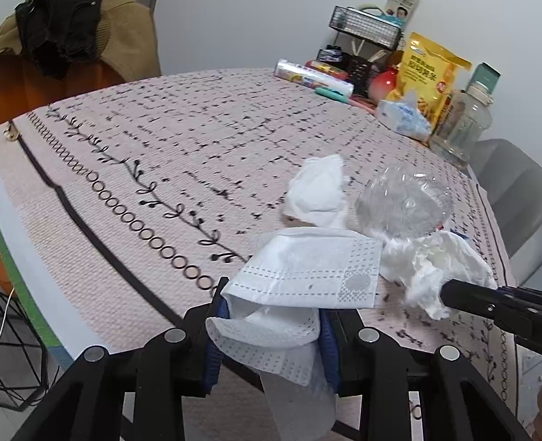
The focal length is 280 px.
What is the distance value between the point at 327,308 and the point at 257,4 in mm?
1425

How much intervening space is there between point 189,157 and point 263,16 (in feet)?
3.953

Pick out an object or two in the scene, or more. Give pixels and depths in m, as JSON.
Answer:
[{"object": "white embossed paper napkin", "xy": [306, 273], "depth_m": 0.095}]

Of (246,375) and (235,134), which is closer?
(246,375)

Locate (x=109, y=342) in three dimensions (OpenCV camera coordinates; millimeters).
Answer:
(-84, 64, 115)

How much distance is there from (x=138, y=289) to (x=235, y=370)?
72mm

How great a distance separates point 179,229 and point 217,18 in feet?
4.799

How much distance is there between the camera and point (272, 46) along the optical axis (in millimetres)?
1114

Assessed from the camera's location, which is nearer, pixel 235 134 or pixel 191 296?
pixel 191 296

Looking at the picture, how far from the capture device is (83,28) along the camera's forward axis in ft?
1.383

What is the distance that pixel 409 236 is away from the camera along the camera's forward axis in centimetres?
18.3

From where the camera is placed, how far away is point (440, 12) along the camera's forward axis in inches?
26.79

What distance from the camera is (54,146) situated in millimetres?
210

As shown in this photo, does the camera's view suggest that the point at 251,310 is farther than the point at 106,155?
No

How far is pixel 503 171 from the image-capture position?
72.7cm

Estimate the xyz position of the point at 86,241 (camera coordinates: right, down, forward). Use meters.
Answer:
(-0.123, 0.014, 0.154)

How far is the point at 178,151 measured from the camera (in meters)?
0.259

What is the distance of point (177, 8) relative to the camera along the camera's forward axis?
1.223 meters
